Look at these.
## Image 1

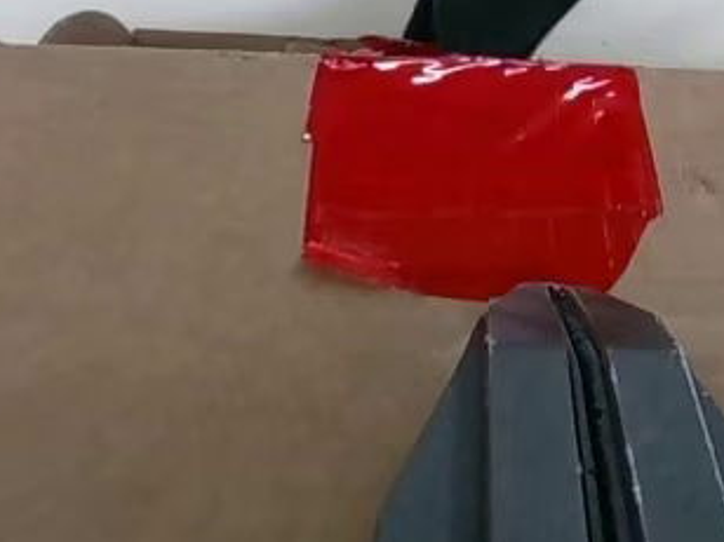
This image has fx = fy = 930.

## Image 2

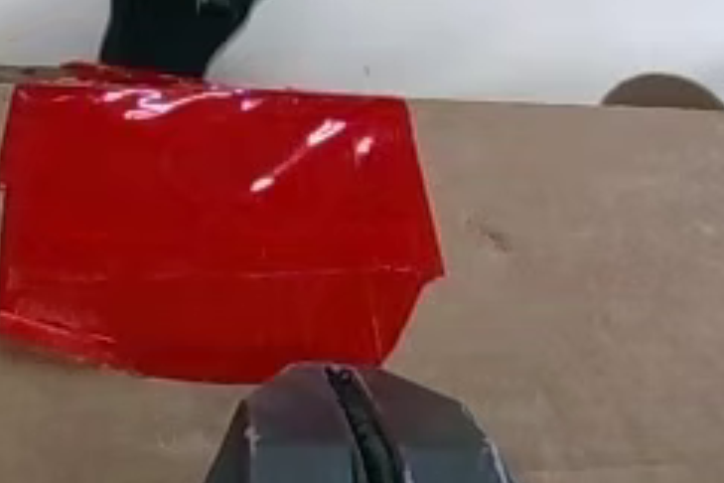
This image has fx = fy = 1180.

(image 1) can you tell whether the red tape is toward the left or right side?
Right
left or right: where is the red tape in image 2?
Left
